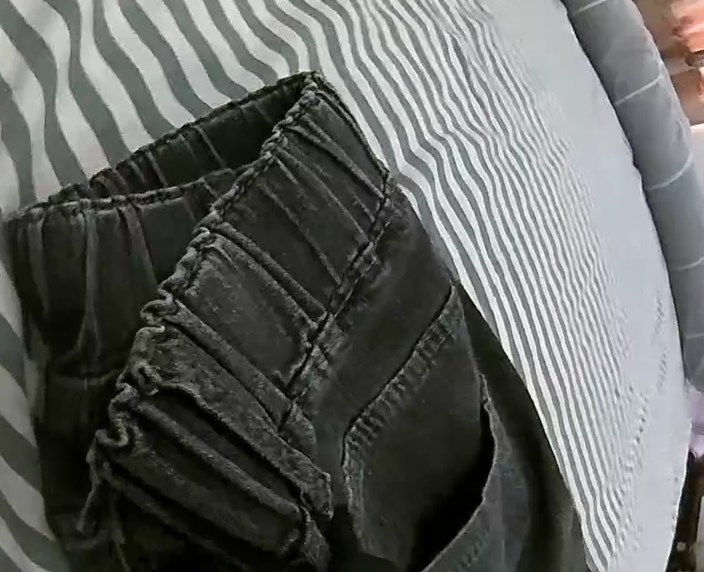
So how far is the pants at (270, 345) from the spot at pixel (502, 59) in mm? Return JSON. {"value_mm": 345}
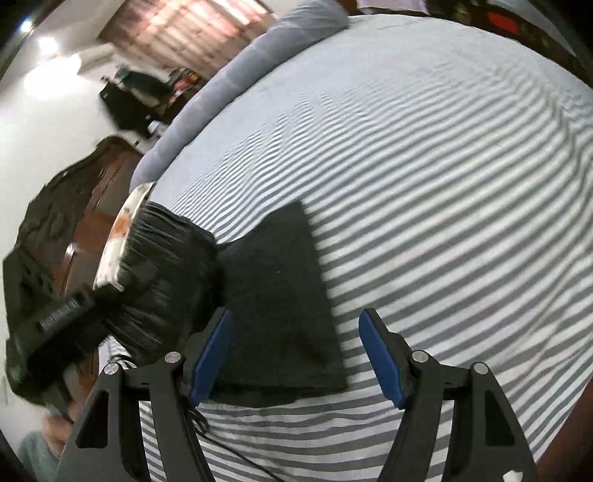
So how far is the sheet at (444, 222) from the pants at (282, 296) in mm? Return JSON. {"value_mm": 173}
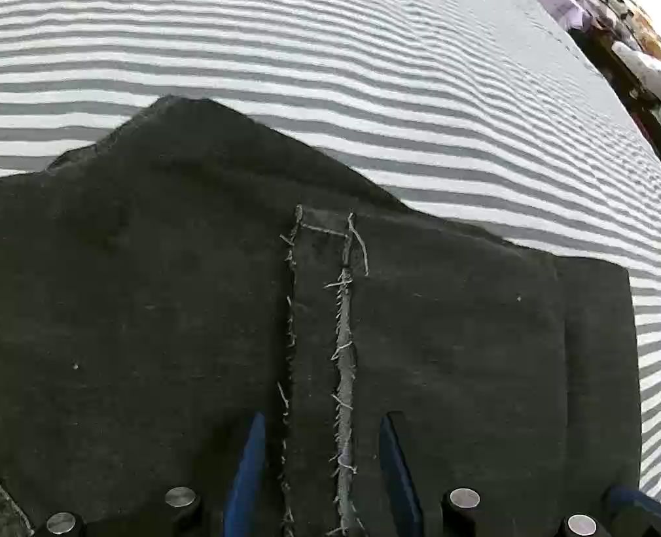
So how far is the spot at pixel (251, 82) from the grey-and-white striped sheet at (251, 24) in mm? Return JSON. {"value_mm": 70}
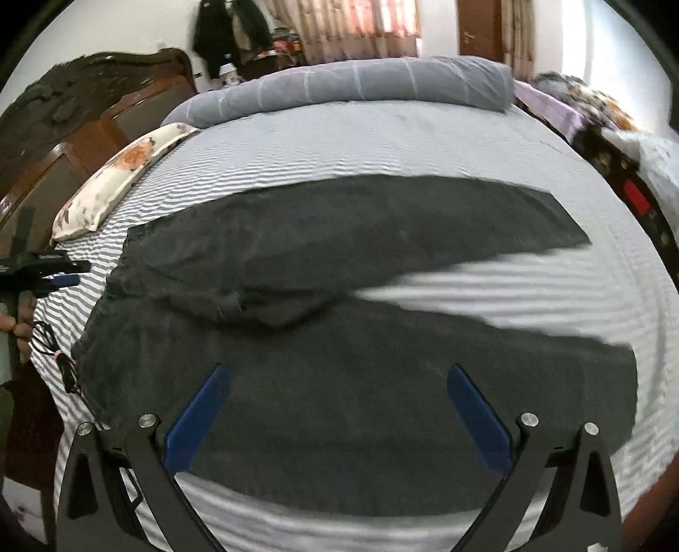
So how far is the spot at pixel (173, 224) from the spot at pixel (441, 103) in mm? Return JSON. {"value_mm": 916}
